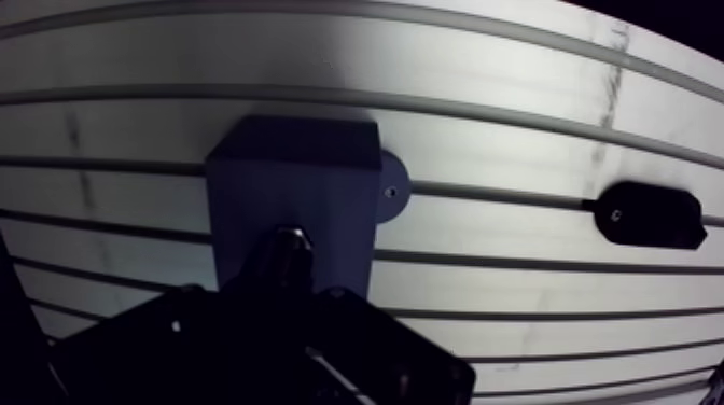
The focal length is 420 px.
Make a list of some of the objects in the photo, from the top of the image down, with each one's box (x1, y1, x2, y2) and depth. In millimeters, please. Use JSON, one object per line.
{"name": "black plastic bracket", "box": [206, 116, 410, 296], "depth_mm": 167}
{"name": "black plastic bracket", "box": [584, 181, 707, 250], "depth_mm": 234}

